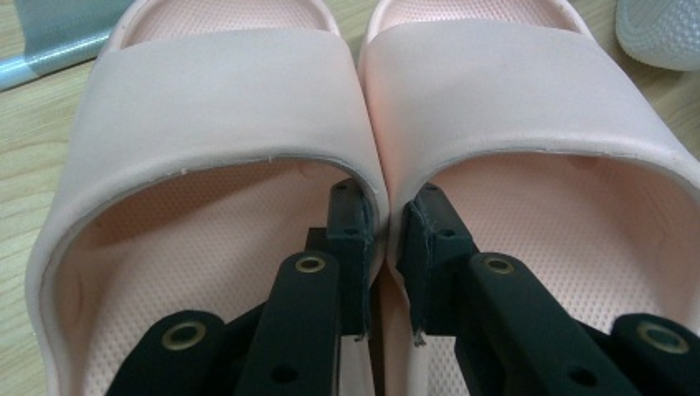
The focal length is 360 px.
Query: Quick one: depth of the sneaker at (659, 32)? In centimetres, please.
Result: 16 cm.
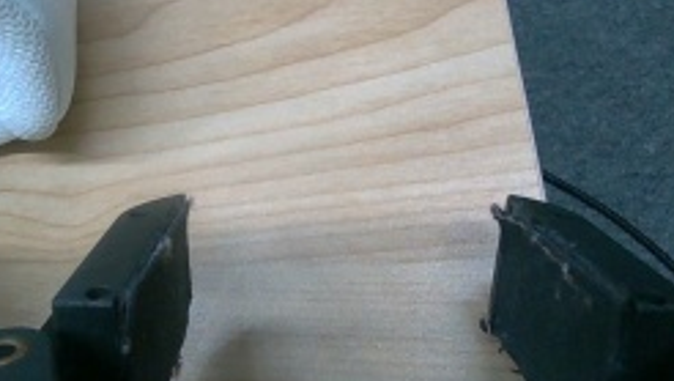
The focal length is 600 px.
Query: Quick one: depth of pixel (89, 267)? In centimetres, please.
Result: 7 cm.
